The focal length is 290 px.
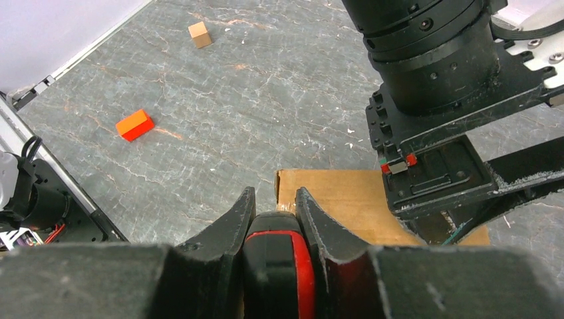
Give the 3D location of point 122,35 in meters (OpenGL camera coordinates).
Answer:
(-0.321, 0.253, -0.577)

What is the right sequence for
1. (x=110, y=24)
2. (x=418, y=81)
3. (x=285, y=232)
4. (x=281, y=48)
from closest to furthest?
1. (x=285, y=232)
2. (x=418, y=81)
3. (x=281, y=48)
4. (x=110, y=24)

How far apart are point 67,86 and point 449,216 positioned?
2.137ft

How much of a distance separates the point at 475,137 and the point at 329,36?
0.300m

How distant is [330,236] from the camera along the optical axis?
8.4 centimetres

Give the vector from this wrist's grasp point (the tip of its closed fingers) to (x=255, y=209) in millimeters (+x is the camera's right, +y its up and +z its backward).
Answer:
(-9, -4, 26)

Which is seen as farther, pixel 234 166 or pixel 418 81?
pixel 234 166

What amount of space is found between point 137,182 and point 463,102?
455 mm

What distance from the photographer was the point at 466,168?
0.482 ft

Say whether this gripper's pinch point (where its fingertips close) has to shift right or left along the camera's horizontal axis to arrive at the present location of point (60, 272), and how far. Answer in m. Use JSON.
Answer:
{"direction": "left", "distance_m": 0.024}

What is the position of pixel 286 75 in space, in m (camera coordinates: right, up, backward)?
(0.011, 0.151, -0.509)

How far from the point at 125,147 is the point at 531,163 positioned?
51.8 cm

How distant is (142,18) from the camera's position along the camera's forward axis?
1.932 feet

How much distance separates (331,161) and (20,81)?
64.6 centimetres

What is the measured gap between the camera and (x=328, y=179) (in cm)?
23.9

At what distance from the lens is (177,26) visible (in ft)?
1.880

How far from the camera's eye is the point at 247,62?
0.526 meters

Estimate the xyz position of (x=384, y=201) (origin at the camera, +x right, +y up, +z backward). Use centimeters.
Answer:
(8.2, -3.2, -22.8)

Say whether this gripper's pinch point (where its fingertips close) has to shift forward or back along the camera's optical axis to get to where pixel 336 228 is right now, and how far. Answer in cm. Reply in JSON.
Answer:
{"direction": "back", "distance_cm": 5.7}

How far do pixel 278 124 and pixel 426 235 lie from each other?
12.68 inches

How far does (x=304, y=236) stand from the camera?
9.5 cm

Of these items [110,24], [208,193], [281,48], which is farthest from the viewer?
[110,24]

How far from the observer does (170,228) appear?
1.405 ft

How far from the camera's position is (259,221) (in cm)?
10.2

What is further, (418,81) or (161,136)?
(161,136)

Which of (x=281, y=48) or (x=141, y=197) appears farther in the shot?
(x=281, y=48)

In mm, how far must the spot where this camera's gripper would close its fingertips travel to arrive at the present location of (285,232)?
59
